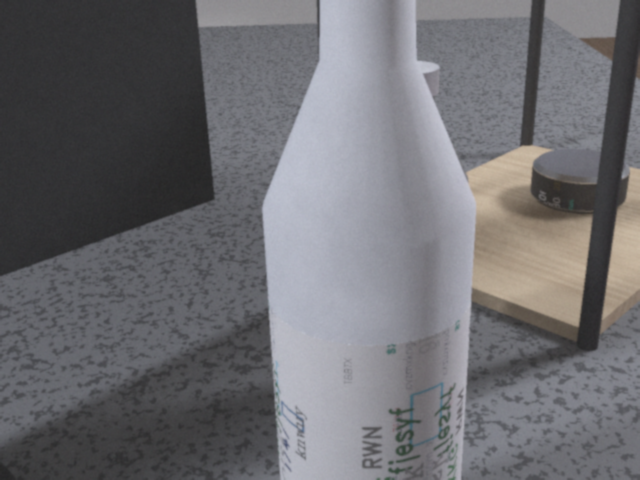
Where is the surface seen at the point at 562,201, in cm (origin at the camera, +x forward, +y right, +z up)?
(69.4, 21.4, 3.4)

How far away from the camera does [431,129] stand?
0.26 metres

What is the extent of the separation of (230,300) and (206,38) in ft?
3.52

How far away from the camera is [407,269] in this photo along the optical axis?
252 millimetres

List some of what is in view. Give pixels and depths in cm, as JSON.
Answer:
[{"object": "can", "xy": [570, 180], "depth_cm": 68.4}]

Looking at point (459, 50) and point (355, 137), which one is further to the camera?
point (459, 50)

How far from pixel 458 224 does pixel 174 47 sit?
27.9 centimetres

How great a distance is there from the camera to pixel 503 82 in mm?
1172

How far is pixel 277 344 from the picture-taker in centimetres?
28.8

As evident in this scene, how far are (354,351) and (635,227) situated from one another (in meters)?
0.48

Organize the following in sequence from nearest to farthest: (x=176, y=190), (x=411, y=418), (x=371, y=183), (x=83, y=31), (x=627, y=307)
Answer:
(x=371, y=183), (x=411, y=418), (x=83, y=31), (x=176, y=190), (x=627, y=307)

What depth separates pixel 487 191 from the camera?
2.466 ft

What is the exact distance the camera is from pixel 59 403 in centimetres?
48.7

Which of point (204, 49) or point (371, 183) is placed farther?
point (204, 49)

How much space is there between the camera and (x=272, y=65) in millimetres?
1324

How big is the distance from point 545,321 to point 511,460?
0.14m

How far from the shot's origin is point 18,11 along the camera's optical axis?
1.328ft

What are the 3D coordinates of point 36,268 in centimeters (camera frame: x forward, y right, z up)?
(65.8, -23.8, -2.4)
